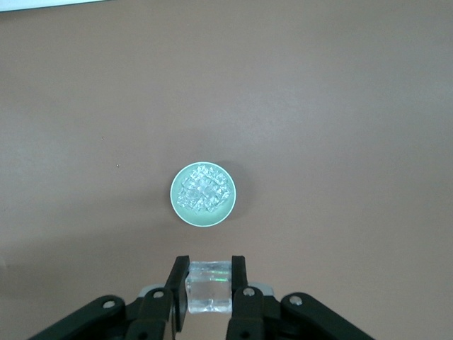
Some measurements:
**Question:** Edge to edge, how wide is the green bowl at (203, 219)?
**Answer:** 5.3 inches.

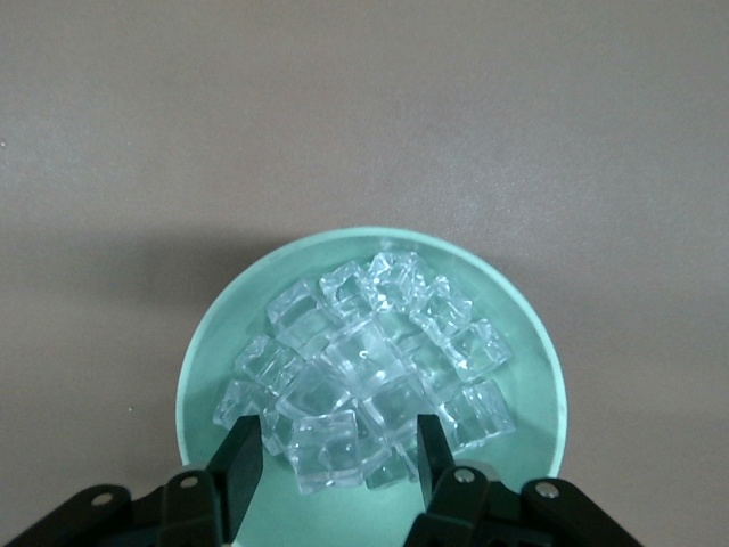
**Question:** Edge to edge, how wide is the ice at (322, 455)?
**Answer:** 1.1 inches.

